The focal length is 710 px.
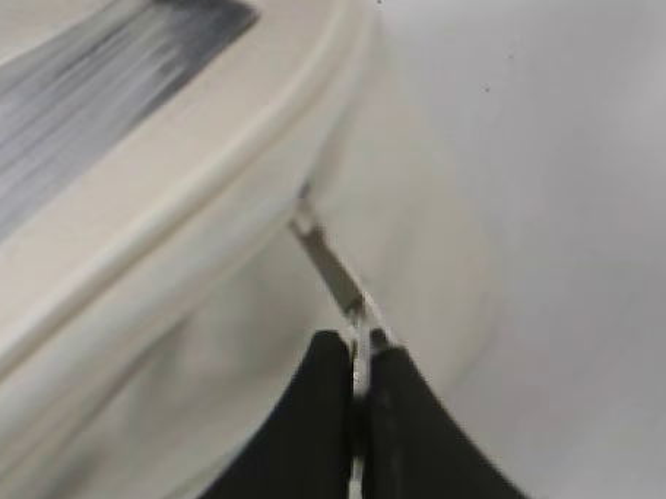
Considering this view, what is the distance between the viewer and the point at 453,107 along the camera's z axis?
26.6 centimetres

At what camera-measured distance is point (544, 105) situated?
253 mm

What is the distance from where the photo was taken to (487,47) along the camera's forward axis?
27.1 centimetres

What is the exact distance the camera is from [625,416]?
0.202m

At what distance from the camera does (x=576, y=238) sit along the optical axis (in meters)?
0.229

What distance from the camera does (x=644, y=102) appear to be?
0.244 meters

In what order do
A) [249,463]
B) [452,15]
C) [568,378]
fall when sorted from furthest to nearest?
[452,15]
[568,378]
[249,463]

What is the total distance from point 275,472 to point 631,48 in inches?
9.00

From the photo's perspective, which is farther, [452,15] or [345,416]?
[452,15]

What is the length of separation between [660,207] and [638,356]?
0.051 m

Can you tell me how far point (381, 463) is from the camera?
0.270ft

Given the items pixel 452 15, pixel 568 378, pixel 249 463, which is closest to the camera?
pixel 249 463

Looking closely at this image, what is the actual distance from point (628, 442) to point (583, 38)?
146 mm

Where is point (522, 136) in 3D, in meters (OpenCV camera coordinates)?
(0.067, -0.040, 0.251)

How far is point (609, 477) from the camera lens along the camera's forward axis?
19.7cm

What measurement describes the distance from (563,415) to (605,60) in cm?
12.9

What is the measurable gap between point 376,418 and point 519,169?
0.173 metres

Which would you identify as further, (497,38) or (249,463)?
(497,38)

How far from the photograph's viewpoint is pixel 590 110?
24.8 centimetres

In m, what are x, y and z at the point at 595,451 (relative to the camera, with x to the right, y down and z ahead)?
(0.074, 0.057, 0.201)

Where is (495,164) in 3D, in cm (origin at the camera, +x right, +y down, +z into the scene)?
(5.7, -3.0, 25.0)

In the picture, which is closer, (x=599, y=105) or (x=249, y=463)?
(x=249, y=463)
